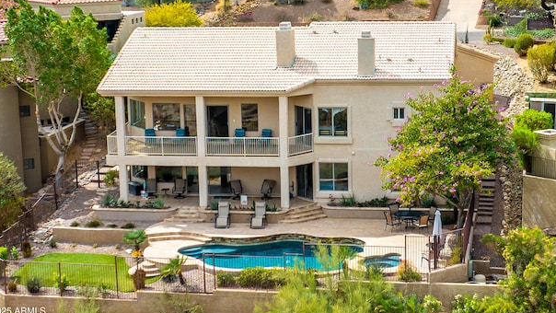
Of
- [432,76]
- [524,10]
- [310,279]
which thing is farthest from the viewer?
[524,10]

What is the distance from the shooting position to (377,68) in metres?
48.9

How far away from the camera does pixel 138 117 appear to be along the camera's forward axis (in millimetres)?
52824

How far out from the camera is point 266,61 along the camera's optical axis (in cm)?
5027

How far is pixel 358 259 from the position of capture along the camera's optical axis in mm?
41098

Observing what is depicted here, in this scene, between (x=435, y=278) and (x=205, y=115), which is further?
(x=205, y=115)

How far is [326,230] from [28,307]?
1234cm

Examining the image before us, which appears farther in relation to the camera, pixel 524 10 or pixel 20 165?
pixel 524 10

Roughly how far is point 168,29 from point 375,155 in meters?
11.7

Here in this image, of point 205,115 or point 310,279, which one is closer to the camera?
point 310,279

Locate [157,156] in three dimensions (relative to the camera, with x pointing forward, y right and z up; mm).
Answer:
(49561, -5195, -20)

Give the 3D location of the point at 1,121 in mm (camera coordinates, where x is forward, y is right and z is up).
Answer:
(53830, -12982, 1663)

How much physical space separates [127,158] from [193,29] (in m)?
7.34

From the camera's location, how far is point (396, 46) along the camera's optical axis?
50206 mm

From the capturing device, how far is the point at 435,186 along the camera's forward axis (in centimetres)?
4268

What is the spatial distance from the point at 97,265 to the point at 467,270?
534 inches

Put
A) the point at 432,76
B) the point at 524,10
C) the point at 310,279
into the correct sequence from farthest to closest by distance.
the point at 524,10
the point at 432,76
the point at 310,279

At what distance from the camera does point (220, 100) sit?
5043 cm

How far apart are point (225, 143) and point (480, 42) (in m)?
24.7

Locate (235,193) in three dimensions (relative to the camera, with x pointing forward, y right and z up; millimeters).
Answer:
(50538, -1889, -1645)

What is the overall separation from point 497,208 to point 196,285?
13.7 metres

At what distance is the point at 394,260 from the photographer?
41496 millimetres

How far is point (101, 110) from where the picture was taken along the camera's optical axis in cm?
5812
